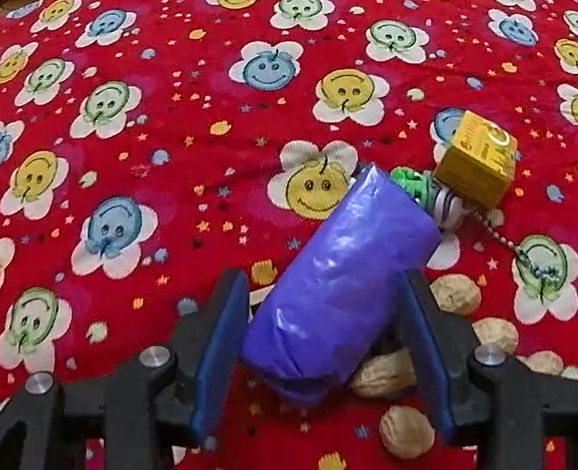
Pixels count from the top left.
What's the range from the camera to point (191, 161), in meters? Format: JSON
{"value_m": 0.172}

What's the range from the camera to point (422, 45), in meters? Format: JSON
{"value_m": 0.200}

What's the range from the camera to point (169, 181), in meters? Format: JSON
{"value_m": 0.168}

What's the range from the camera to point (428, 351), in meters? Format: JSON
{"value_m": 0.085}

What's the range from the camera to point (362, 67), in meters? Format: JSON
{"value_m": 0.193}

